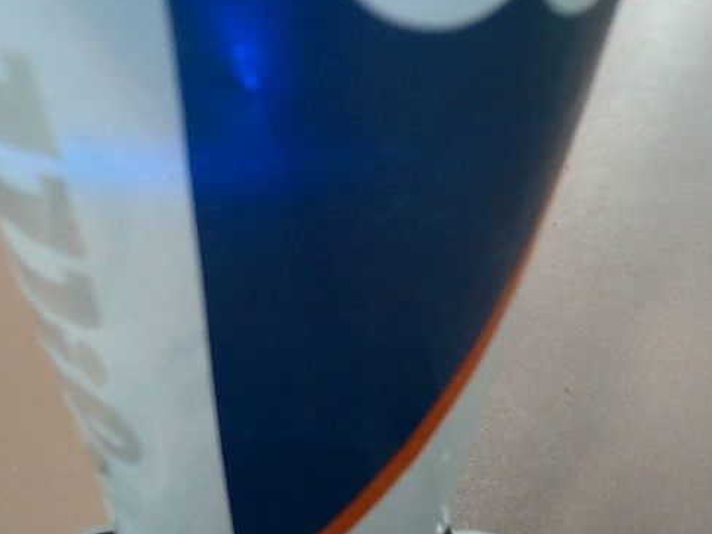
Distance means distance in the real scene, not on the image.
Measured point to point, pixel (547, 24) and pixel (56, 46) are 42mm apart.
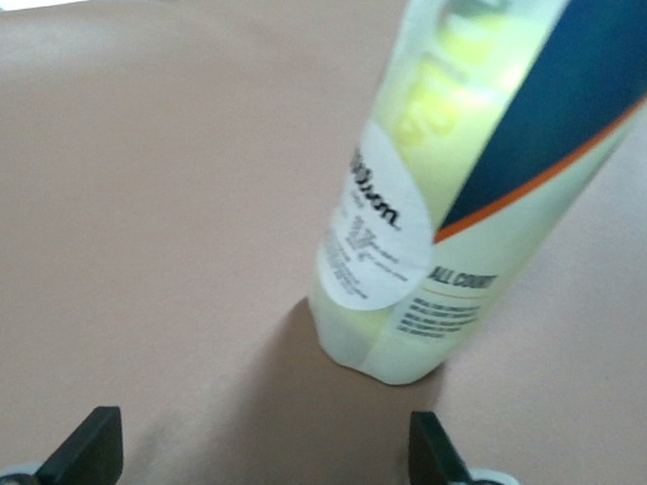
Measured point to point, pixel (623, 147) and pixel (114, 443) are 522mm apart.
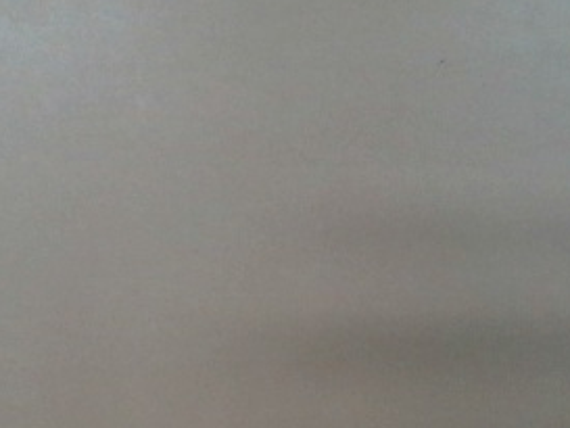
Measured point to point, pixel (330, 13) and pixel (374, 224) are 163mm apart.
